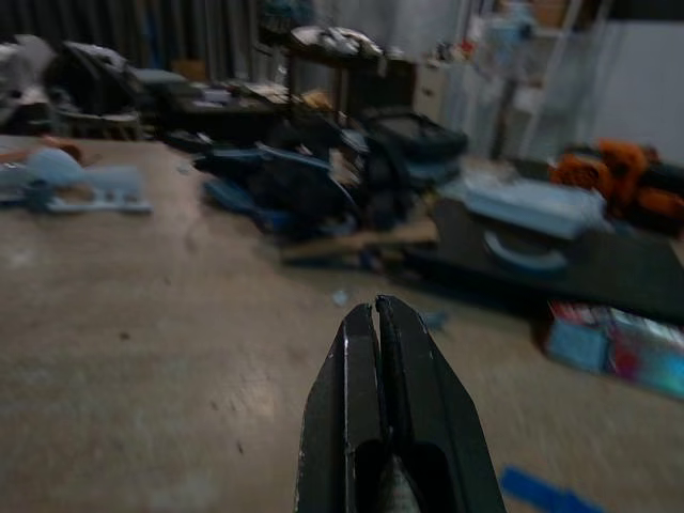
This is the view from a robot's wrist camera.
Determine whether the spot at x=608, y=325 or the spot at x=410, y=126 is closer to the camera.
(A) the spot at x=410, y=126
(B) the spot at x=608, y=325
Answer: B
Farther one, the spot at x=392, y=436 or the spot at x=664, y=401?
(A) the spot at x=664, y=401
(B) the spot at x=392, y=436
Answer: A
Which is at less depth: the spot at x=354, y=200 or the spot at x=593, y=477?
(A) the spot at x=354, y=200
(B) the spot at x=593, y=477
Answer: B
The spot at x=336, y=223 is less than 20 inches from camera, true?
(A) No
(B) Yes
Answer: B
